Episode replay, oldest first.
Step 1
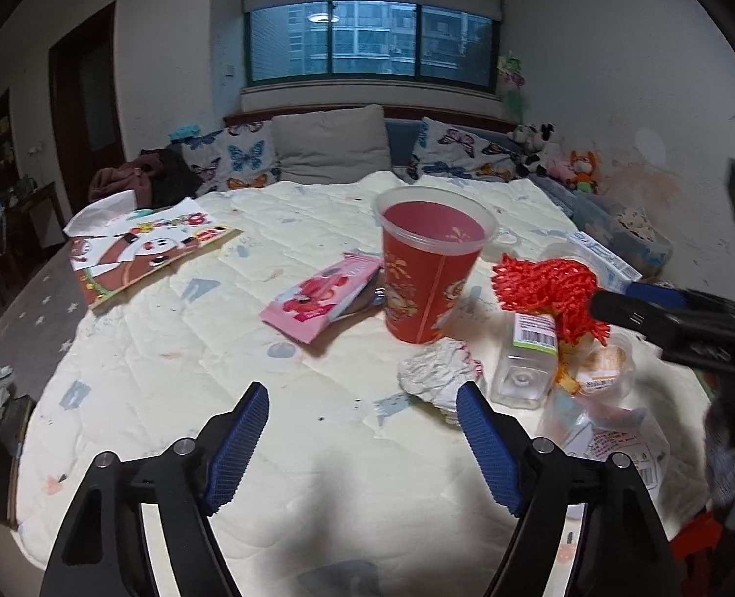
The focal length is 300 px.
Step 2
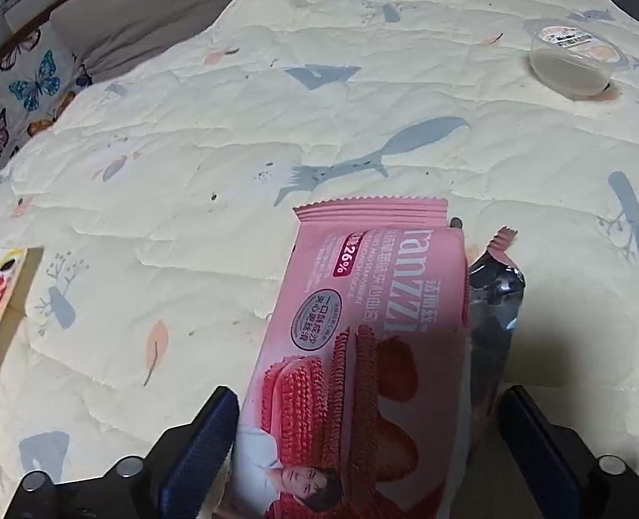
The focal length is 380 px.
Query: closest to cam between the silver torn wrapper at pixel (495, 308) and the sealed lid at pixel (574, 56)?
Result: the silver torn wrapper
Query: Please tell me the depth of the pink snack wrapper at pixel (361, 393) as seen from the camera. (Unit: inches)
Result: 4 in
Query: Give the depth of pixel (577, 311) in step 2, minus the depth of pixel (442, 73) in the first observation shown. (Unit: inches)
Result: -71 in
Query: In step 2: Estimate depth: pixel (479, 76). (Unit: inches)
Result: 8 in
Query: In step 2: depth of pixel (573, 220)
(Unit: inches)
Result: 5 in
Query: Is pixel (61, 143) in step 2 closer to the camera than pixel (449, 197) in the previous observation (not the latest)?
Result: no
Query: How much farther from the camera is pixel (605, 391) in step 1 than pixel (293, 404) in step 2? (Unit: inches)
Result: 3 in
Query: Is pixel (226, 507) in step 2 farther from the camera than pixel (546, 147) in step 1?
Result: no
